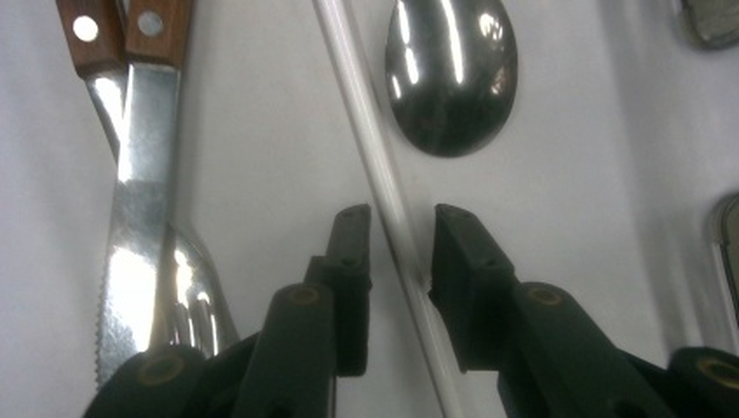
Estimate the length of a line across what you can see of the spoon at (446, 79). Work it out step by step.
Real size ≈ 3.7 cm
Edges: (386, 79), (516, 79)
Size in the image = 516 − 386 = 130 px
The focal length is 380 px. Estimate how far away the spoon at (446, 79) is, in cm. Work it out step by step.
Distance from the camera = focal length × real size ÷ size in the image = 380 × 3.7 ÷ 130 = 10.8 cm
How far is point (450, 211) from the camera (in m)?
0.089
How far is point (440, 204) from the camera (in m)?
0.111
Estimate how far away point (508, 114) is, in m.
0.110
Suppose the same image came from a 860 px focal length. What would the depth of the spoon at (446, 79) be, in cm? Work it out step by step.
Distance from the camera = focal length × real size ÷ size in the image = 860 × 3.7 ÷ 130 = 24.5 cm
